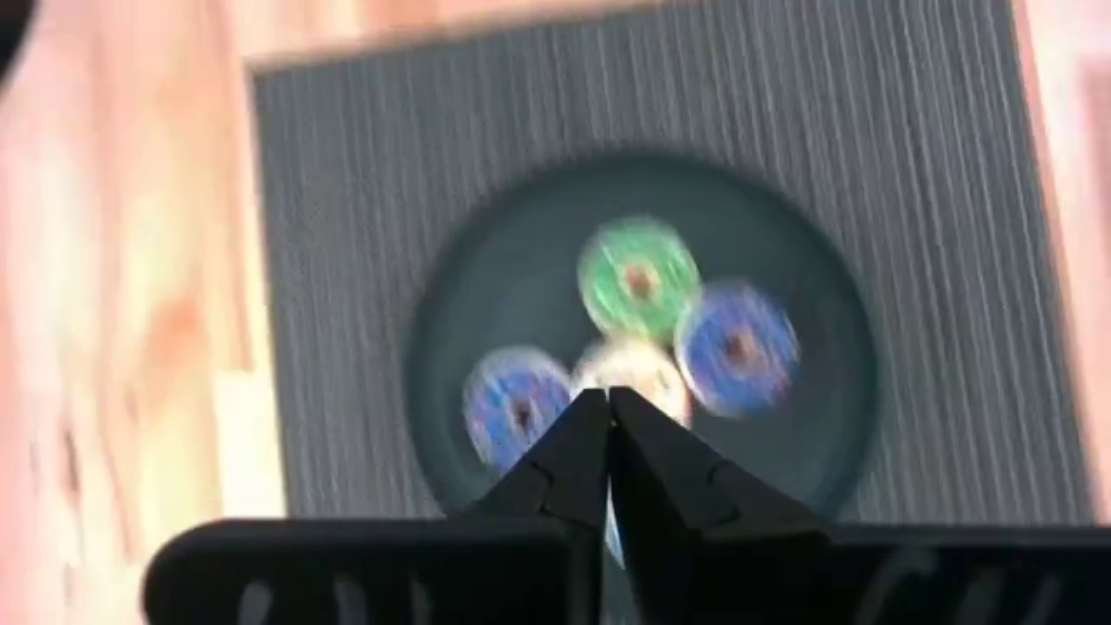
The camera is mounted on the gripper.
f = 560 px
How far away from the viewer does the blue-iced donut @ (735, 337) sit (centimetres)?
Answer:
Approx. 24.0 centimetres
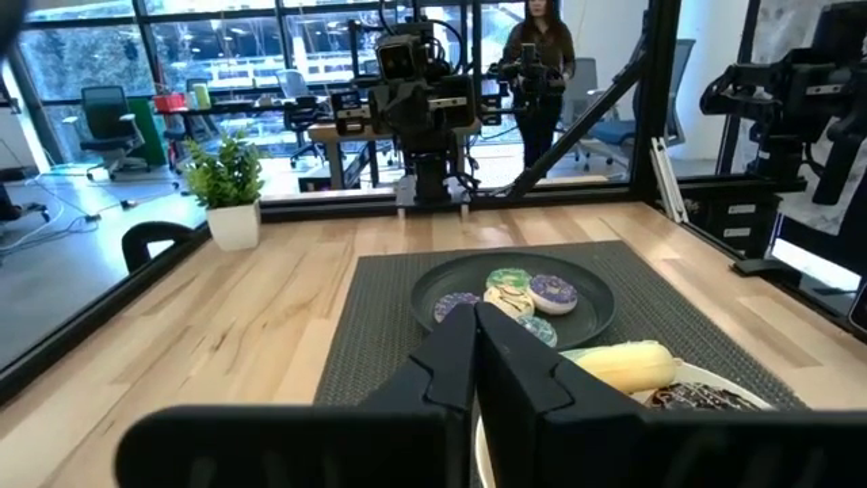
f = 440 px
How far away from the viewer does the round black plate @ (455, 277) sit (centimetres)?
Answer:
Approx. 49.0 centimetres
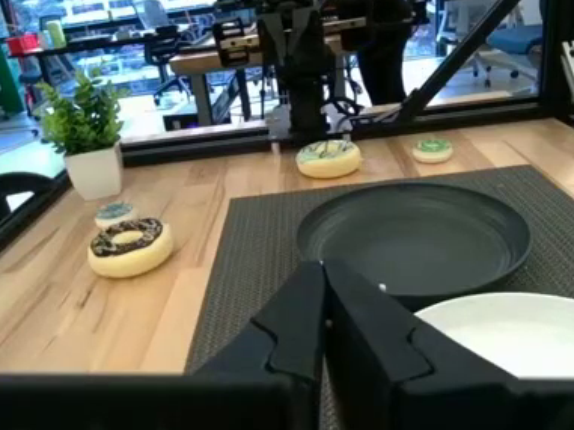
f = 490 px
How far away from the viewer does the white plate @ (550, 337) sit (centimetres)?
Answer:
Approx. 30.4 centimetres
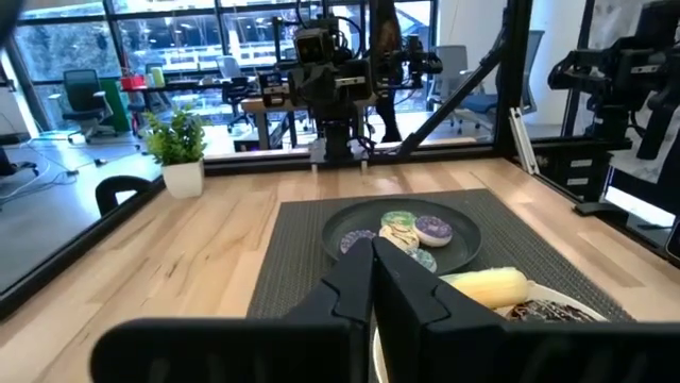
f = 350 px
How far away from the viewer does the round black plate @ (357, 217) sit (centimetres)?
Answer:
Approx. 49.1 centimetres
